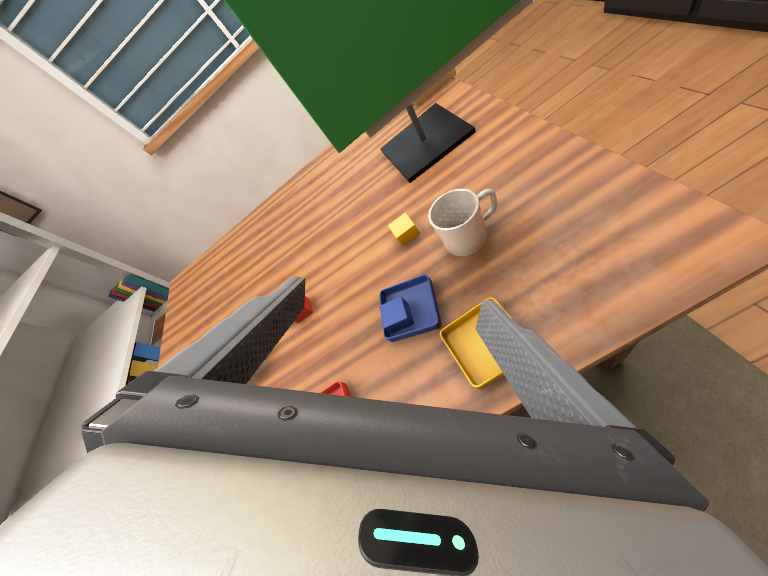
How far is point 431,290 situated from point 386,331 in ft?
0.39

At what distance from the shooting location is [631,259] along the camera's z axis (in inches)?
16.39

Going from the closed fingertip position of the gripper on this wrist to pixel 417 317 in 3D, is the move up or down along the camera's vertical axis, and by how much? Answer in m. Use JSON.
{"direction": "down", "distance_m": 0.045}

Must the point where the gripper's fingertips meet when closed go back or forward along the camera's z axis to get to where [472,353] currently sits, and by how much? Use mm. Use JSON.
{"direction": "forward", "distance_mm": 257}

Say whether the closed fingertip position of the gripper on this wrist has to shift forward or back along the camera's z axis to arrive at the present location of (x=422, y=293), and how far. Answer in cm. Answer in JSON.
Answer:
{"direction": "forward", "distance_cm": 35.3}

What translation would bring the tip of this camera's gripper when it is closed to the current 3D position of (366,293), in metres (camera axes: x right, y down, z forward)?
(-0.046, 0.001, 0.428)

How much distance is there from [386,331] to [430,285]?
0.403 feet

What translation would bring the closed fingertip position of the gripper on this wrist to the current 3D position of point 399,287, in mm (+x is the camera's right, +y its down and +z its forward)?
(26, -13, 372)

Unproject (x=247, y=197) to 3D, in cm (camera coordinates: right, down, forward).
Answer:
(-112.8, -74.8, 232.2)

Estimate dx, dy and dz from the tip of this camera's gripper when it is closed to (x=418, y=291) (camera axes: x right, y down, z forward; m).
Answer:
(0.064, -0.005, 0.360)

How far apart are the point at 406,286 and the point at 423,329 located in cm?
11.0

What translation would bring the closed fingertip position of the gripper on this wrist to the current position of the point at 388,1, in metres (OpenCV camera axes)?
(-0.002, -0.258, 0.034)

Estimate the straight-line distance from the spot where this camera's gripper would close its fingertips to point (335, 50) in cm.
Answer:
23.4

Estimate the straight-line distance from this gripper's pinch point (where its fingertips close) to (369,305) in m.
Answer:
0.41

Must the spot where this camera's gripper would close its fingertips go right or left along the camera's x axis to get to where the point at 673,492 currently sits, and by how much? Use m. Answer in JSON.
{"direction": "right", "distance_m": 0.056}

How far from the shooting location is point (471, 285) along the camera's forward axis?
20.52 inches

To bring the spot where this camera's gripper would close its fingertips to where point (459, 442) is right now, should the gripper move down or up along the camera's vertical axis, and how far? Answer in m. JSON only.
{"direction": "down", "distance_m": 0.024}

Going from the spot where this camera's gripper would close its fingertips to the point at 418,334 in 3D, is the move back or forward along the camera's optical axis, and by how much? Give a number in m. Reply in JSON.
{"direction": "forward", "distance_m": 0.315}

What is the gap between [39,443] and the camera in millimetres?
1612

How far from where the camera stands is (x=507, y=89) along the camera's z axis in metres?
1.80
